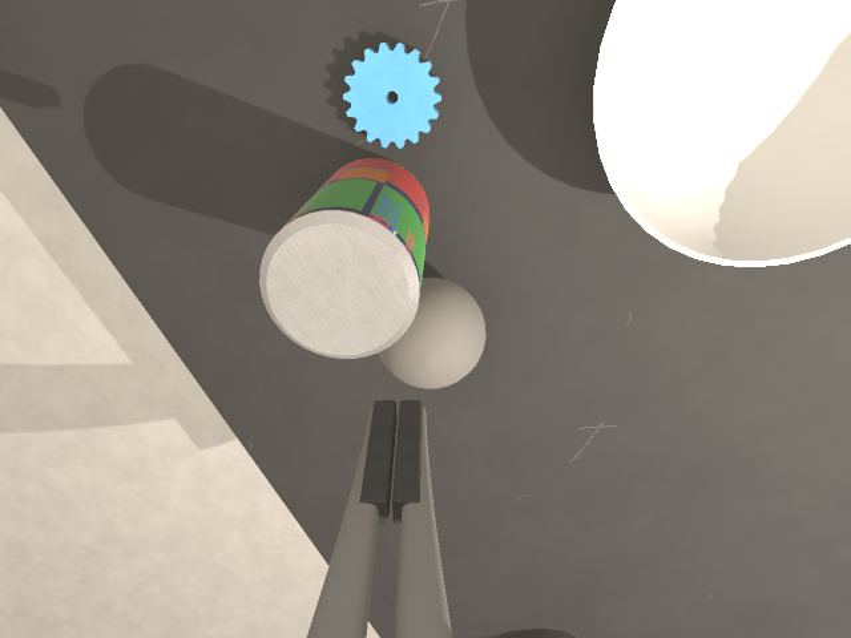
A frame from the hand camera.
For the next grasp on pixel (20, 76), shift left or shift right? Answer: left
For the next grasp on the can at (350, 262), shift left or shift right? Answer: left
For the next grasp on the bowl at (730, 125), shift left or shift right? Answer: right
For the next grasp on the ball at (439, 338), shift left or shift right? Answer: right
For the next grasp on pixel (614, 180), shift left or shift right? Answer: right
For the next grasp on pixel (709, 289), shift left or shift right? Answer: right
